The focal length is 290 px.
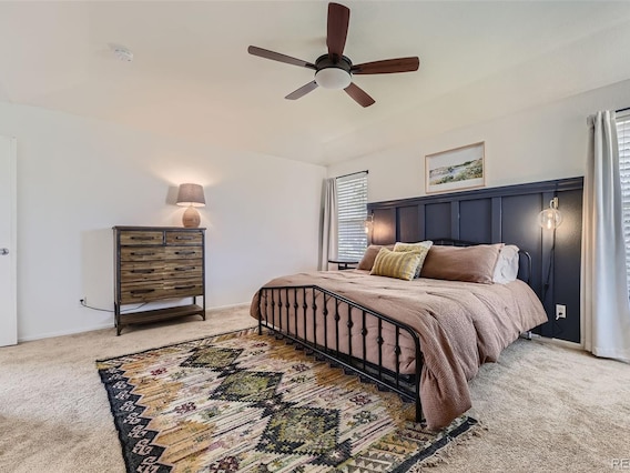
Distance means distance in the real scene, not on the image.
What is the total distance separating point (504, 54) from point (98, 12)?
11.2ft

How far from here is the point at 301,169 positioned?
218 inches

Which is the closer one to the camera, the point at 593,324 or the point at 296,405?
the point at 296,405

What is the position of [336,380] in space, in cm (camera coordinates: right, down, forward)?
(17, 109, 222)

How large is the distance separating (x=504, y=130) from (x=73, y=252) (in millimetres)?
5231

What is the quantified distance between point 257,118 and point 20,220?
9.54 feet

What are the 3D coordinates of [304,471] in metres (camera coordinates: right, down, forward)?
(-0.05, 1.09, 1.37)

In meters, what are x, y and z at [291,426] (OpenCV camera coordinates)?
(-0.13, 1.09, 1.69)

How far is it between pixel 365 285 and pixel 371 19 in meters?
2.17

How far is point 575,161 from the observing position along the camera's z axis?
2780 millimetres

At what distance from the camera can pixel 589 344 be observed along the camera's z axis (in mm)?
2603

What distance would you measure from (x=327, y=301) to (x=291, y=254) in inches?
122

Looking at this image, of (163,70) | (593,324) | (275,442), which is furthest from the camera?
(163,70)

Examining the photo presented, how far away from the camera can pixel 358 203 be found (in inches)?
203

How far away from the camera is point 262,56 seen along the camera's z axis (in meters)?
2.25

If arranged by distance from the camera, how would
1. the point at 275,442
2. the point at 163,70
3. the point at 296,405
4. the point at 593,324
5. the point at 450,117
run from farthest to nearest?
the point at 450,117
the point at 163,70
the point at 593,324
the point at 296,405
the point at 275,442

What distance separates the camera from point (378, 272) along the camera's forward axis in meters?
3.33

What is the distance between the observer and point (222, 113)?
3.93 metres

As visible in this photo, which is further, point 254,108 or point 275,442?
point 254,108

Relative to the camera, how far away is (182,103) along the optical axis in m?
3.65

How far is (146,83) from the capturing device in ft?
10.7

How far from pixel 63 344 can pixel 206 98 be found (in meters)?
3.09

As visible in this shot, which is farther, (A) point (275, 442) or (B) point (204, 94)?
(B) point (204, 94)
